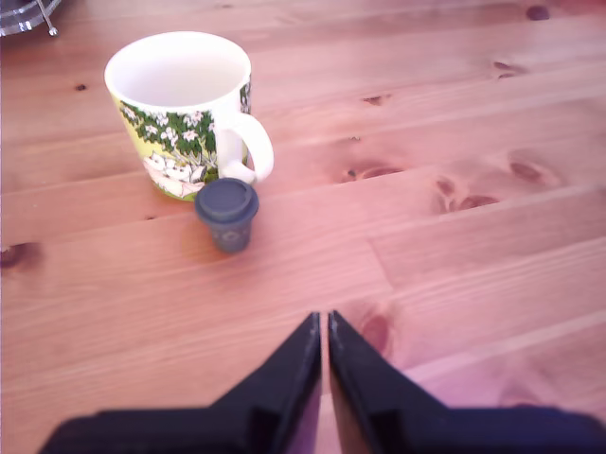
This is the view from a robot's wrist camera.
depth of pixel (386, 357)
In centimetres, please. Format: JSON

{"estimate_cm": 23.1}

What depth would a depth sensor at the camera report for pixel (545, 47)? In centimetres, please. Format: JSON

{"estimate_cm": 44.7}

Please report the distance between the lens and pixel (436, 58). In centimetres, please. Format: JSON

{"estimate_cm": 42.3}

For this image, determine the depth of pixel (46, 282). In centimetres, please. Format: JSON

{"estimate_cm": 25.0}

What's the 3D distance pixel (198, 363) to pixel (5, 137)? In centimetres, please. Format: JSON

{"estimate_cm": 24.2}

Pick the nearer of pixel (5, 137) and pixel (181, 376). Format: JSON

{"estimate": "pixel (181, 376)"}

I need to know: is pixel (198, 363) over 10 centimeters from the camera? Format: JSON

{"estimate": true}

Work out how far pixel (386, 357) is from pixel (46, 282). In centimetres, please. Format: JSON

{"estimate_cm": 19.9}

